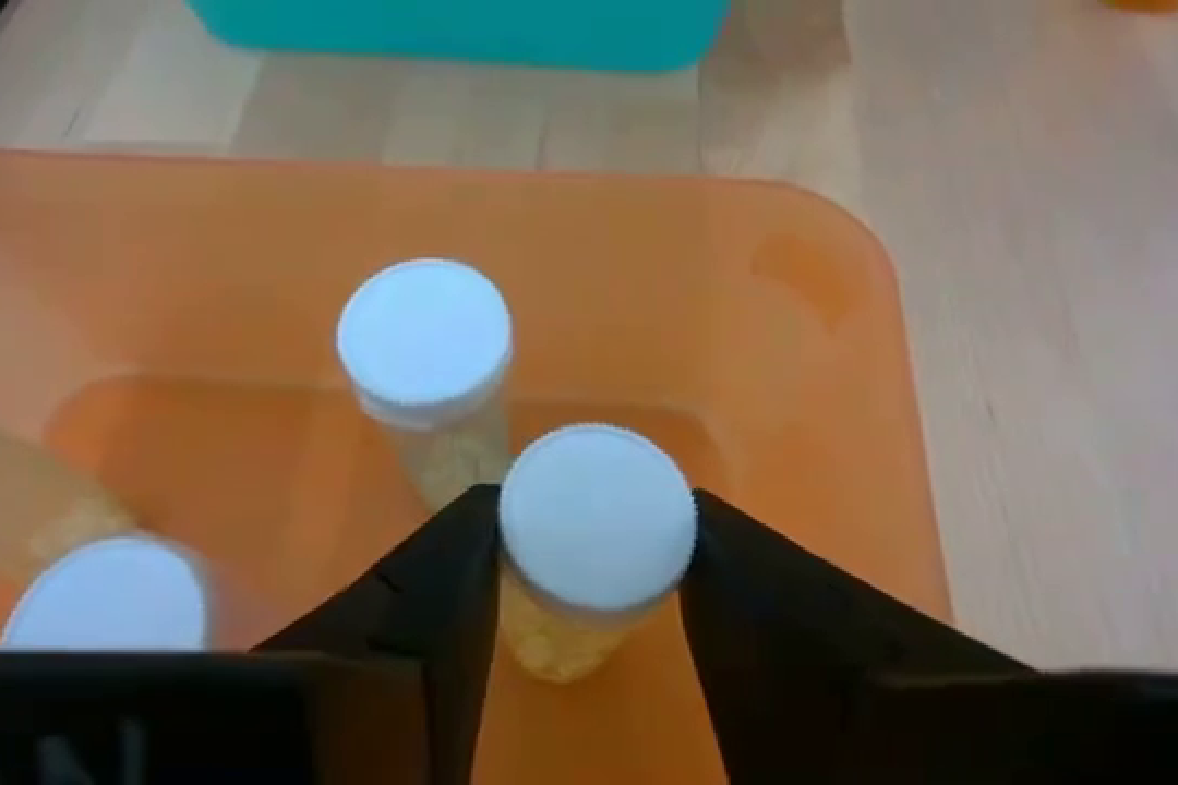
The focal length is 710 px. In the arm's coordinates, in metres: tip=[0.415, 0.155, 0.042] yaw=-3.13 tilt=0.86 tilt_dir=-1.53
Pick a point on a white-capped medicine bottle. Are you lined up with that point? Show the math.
White-capped medicine bottle: at (592, 524)
Going straight down, the gripper lands at: (593, 523)
Offset right in the image ≈ -0.001 m
Offset up in the image ≈ -0.007 m
Image right, in the arm's axes = (cos(yaw), sin(yaw)) = (cos(-3.13), sin(-3.13)) = (-1.000, -0.012)
Image up, in the arm's axes = (-sin(yaw), cos(yaw)) = (0.012, -1.000)
Move = offset right × image right + offset up × image up = -0.001 × (-1.000, -0.012) + (-0.007) × (0.012, -1.000) = (0.001, 0.007) m
New position = tip + move = (0.415, 0.155) + (0.001, 0.007) = (0.416, 0.162) m
Distance to move = √(0.001² + 0.007²) = 0.007 m
Lined up (within 0.02 m)? 0.007 < 0.02, so yes
